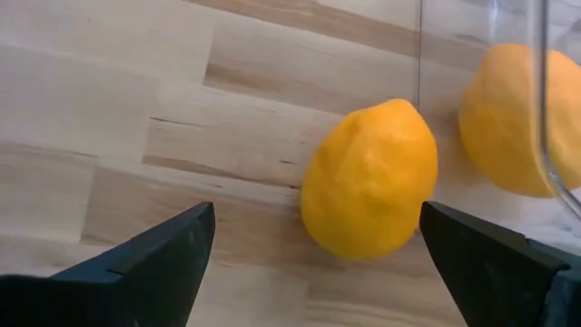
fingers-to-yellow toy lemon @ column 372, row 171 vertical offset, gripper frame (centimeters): 1.0 up
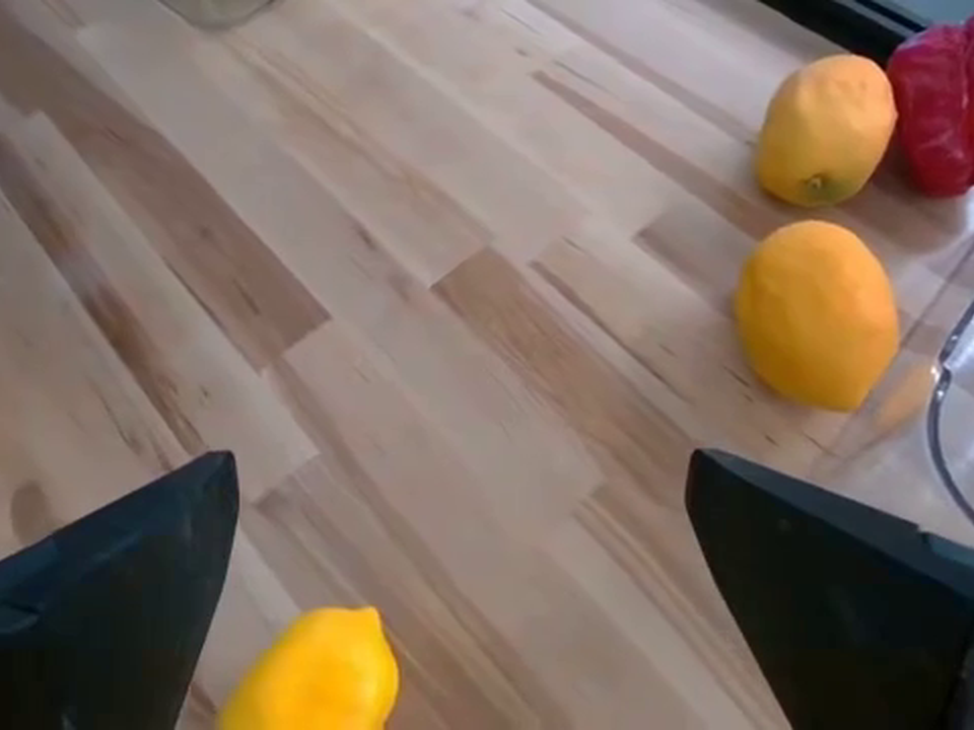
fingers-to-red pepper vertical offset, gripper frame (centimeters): 7.6 up
